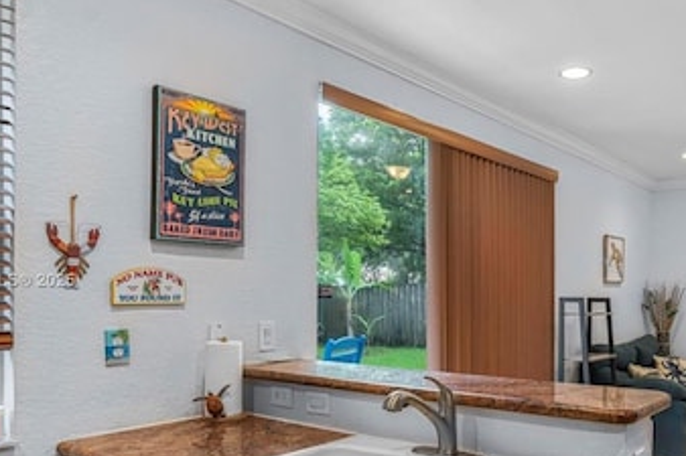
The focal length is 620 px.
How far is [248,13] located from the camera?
260 centimetres

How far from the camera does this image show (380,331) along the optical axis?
4153mm

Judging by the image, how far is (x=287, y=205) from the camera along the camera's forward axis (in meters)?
2.66

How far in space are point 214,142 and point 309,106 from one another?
0.52 meters

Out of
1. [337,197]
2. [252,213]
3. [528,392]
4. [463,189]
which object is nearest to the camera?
[528,392]

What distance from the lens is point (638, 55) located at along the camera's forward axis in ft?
9.73

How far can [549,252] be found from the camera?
427cm

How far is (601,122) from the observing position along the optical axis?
4.16 meters

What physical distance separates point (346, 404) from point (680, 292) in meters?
5.15

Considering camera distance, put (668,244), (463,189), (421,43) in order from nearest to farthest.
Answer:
(421,43), (463,189), (668,244)

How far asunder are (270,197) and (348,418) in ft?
3.18

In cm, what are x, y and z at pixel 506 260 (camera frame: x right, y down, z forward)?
(106, 21, 388)

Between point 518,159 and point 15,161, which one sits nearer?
point 15,161

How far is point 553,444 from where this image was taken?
1524 mm

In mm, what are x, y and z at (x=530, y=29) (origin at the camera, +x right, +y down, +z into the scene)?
(856, -899, 2779)

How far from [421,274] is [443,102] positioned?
1.12 metres

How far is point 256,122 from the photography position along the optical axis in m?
2.58

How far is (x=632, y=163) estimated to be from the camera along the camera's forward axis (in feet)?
17.5

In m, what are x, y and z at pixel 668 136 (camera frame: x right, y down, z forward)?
(2.46, -0.70, 4.39)

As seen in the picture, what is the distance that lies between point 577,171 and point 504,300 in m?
1.56

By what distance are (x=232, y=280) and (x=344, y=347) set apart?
110cm

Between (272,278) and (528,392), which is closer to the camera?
(528,392)

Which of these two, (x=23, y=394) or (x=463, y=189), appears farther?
(x=463, y=189)
